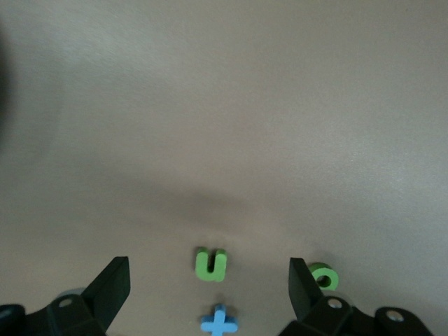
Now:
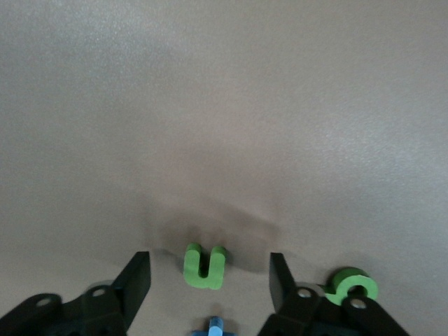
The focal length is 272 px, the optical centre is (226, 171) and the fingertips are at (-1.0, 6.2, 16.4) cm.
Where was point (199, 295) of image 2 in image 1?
[207, 286]
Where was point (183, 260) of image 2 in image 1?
[195, 259]
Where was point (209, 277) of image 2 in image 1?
[214, 272]
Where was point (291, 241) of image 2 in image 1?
[274, 244]
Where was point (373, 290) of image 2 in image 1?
[335, 279]
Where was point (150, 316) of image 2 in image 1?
[168, 305]
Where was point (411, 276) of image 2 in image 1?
[363, 268]
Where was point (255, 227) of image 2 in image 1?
[248, 234]
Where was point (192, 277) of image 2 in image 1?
[202, 273]
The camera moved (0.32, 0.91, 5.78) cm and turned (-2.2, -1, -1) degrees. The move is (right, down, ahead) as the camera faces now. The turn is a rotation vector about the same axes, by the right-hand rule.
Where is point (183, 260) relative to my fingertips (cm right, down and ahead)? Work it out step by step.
Match in image 1: (195, 259)
Lens distortion: small
Without the rotation = (195, 259) rotated by (2.2, 1, 1) degrees = (199, 247)
Parallax in x = 199 - 183 = 16 px
Pixels from centre = 199 - 226 = -27 px
Depth = (focal length * move right - pixels from centre * move ahead) / parallax = (272 * 0.32 - (-27) * 5.78) / 16 = (87.04 - (-156.06)) / 16 = 243.1 / 16 = 15.2 cm
Right of the camera = (x - centre x) * depth / focal length = (183 - 226) * 15.2 / 272 = -2.4 cm
Down from the camera = (y - centre y) * depth / focal length = (260 - 171) * 15.2 / 272 = 5.0 cm
From the fingertips = (right, down, depth) - fingertips = (-2.4, 5.0, 15.2) - (-1.0, 6.2, 16.4) = (-1.4, -1.2, -1.2) cm
Would the fingertips close on that exact spot? maybe
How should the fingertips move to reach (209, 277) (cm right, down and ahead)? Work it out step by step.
Match in image 1: (214, 272)
Lens distortion: small
Without the rotation = (214, 272) rotated by (2.2, 1, 1) degrees = (217, 260)
Parallax in y = 260 - 277 = -17 px
Pixels from centre = 260 - 171 = 89 px
Depth = (focal length * move down - pixels from centre * move ahead) / parallax = (272 * 0.91 - 89 * 5.78) / (-17) = (247.52 - 514.42) / (-17) = -266.9 / (-17) = 15.7 cm
Right of the camera = (x - centre x) * depth / focal length = (209 - 226) * 15.7 / 272 = -1.0 cm
Down from the camera = (y - centre y) * depth / focal length = (277 - 171) * 15.7 / 272 = 6.1 cm
From the fingertips = (right, down, depth) - fingertips = (-1.0, 6.1, 15.7) - (-1.0, 6.2, 16.4) = (0.0, -0.1, -0.7) cm
Would the fingertips close on that exact spot? yes
